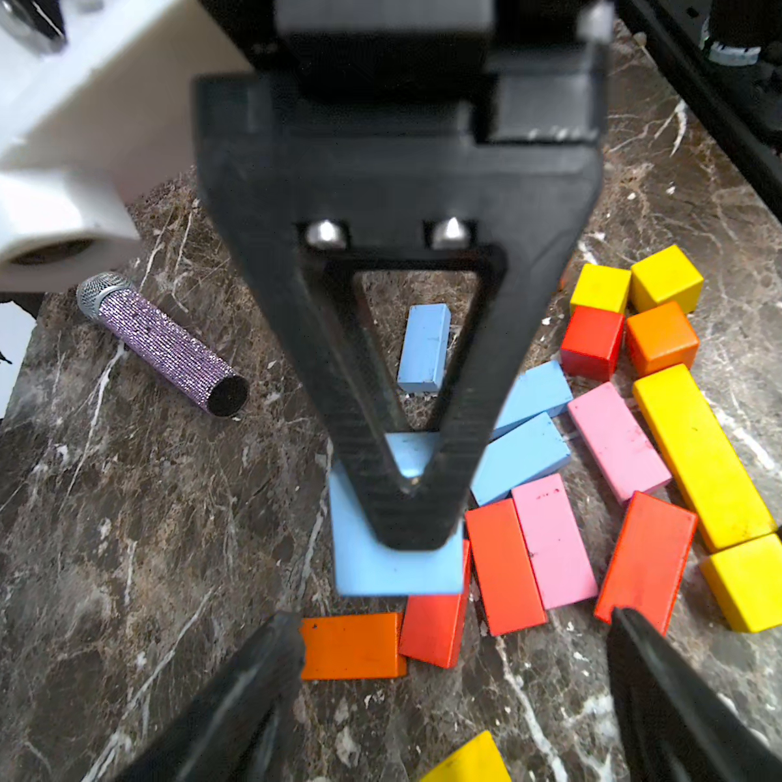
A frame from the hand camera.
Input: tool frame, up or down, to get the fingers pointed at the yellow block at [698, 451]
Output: down
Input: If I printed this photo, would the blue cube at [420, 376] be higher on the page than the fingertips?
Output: yes
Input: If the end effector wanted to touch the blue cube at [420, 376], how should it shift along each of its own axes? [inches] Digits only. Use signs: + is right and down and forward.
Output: (-0.7, 1.8, 8.2)
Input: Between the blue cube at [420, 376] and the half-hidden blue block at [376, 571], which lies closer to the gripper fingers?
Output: half-hidden blue block
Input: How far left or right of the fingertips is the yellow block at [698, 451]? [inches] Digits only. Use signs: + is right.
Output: 5.2
